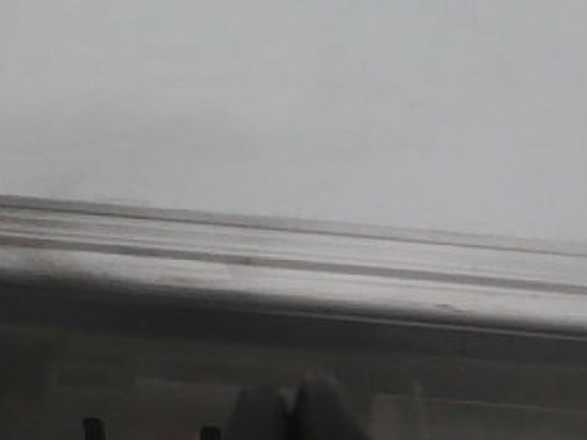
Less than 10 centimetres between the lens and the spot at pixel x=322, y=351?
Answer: no
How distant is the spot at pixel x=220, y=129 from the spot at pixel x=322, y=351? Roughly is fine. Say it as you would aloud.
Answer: six centimetres
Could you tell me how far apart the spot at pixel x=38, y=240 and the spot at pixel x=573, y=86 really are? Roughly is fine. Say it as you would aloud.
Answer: twelve centimetres
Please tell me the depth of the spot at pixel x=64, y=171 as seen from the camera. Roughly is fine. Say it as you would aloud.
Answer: twenty centimetres
